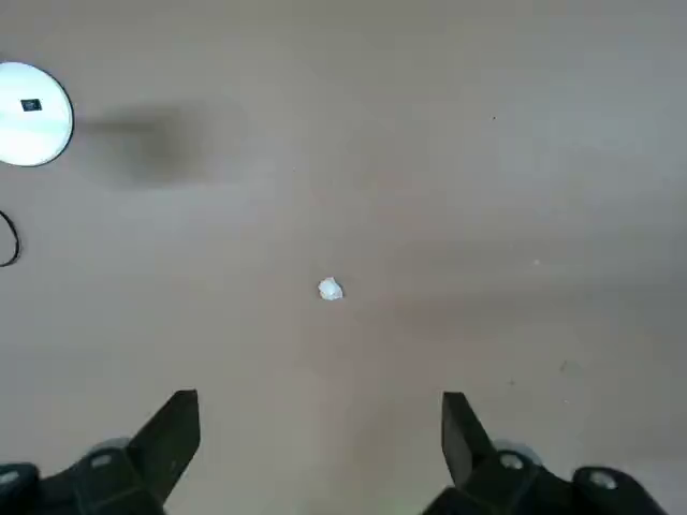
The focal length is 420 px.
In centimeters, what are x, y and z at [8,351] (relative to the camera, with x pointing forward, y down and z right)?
(63.2, 13.5, -51.6)

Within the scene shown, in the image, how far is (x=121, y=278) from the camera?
620mm

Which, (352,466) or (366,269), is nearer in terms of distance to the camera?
(366,269)

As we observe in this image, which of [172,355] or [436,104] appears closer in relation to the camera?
[436,104]

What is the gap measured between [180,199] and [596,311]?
64.9 centimetres

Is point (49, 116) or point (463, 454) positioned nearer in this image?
point (463, 454)

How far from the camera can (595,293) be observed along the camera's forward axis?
24.93 inches

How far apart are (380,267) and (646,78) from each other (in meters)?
0.467

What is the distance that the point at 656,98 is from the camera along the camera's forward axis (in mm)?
595

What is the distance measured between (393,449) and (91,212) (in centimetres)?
58.4

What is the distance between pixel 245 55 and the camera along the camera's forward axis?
0.579 m

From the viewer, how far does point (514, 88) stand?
590 mm

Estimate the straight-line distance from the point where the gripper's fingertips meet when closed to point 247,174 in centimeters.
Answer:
49.9

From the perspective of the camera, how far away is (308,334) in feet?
2.080

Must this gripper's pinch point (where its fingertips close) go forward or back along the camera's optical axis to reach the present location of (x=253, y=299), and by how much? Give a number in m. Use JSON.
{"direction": "forward", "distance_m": 0.470}

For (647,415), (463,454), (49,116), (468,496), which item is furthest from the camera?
(647,415)

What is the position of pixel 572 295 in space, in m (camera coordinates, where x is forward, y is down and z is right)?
(0.633, 0.049, 0.347)

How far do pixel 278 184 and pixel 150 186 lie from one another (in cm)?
18.6

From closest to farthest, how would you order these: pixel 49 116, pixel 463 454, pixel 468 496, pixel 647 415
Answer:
pixel 468 496 < pixel 463 454 < pixel 49 116 < pixel 647 415

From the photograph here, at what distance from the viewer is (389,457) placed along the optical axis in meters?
0.663

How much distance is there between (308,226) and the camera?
613mm

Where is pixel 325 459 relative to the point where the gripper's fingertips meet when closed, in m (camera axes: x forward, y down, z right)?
(0.506, 0.263, -0.023)

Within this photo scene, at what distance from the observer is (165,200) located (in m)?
0.605

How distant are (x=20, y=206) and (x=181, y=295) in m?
0.265

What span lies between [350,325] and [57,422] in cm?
48.6

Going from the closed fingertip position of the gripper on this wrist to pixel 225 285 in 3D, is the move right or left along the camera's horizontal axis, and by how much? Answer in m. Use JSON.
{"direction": "left", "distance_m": 0.170}

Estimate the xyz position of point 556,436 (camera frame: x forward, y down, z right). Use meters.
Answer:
(0.664, 0.278, 0.339)
